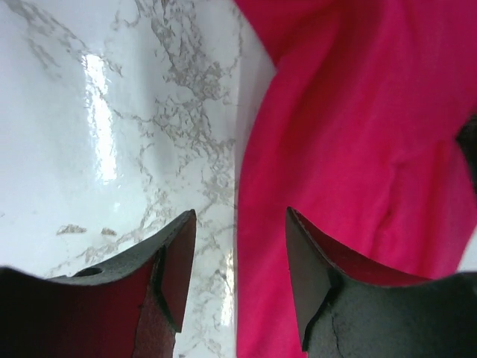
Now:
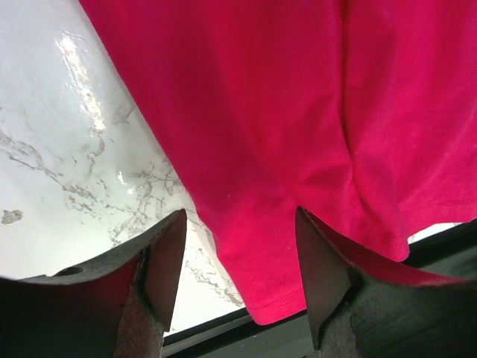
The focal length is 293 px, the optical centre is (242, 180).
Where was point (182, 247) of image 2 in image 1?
on the gripper
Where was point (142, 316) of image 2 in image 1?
on the gripper
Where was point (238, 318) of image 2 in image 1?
out of view
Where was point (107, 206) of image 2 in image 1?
out of view
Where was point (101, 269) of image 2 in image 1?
on the gripper
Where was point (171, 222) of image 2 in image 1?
on the gripper
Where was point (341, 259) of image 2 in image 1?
on the gripper
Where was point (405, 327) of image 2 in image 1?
on the gripper
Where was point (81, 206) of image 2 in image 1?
out of view
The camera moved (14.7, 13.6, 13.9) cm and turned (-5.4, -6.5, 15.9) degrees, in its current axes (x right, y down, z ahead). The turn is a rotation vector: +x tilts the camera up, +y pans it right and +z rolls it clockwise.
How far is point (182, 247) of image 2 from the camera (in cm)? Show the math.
In image 1: it moves with the camera, so can't triangulate
Estimated depth ≈ 13.8 cm
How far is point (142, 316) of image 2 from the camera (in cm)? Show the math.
In image 1: it moves with the camera, so can't triangulate
Estimated depth ≈ 8.5 cm
